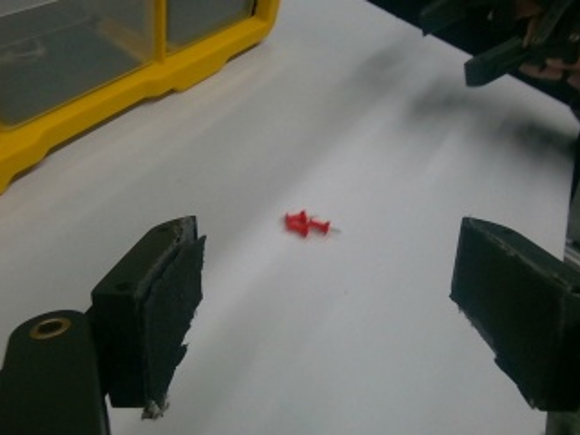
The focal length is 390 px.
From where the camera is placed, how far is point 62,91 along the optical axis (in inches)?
9.06

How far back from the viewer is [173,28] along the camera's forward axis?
0.275 m

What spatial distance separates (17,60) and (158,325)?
19.4cm

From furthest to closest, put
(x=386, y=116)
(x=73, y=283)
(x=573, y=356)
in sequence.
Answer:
(x=386, y=116)
(x=73, y=283)
(x=573, y=356)

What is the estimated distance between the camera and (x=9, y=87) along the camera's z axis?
0.202 m

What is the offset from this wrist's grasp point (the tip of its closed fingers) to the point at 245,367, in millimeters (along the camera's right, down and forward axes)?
(-33, 68, 85)

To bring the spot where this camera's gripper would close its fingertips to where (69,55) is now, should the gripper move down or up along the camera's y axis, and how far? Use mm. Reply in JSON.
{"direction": "up", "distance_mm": 99}

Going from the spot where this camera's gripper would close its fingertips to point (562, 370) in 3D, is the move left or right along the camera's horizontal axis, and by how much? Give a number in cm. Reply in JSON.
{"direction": "right", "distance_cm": 3.8}

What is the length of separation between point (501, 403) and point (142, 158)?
0.263 meters

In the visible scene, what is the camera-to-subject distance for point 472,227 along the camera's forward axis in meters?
0.092

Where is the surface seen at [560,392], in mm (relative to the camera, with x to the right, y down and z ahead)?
(49, 32, 70)

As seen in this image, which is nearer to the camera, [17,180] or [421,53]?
[17,180]

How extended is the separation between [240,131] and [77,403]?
26.2cm

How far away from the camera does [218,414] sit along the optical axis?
0.599 ft

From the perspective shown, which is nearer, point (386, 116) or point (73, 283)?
point (73, 283)

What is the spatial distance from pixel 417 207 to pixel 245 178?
131 millimetres

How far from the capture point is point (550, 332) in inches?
2.73

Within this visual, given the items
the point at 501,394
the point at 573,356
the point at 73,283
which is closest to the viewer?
the point at 573,356

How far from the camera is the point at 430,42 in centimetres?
46.6

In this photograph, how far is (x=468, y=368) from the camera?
0.227 metres

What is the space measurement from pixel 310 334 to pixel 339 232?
0.075m

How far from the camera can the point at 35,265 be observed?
202 mm

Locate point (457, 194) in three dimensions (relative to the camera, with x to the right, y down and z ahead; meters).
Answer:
(0.135, -0.018, 0.315)

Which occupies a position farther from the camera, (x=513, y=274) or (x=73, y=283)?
(x=73, y=283)

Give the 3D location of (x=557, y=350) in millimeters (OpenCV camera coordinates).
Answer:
(47, 24, 68)

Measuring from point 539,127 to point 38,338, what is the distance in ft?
1.568

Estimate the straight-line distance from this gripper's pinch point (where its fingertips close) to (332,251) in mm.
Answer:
141
